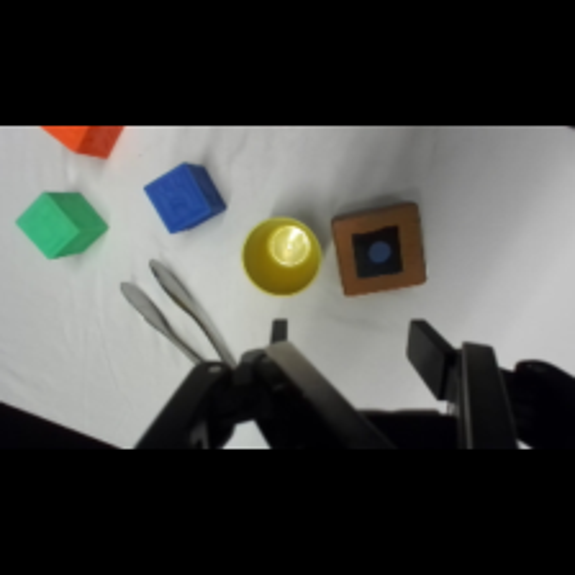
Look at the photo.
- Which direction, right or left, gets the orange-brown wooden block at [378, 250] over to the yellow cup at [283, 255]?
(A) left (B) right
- (A) left
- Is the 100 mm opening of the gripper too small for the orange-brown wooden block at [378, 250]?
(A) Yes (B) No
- (B) No
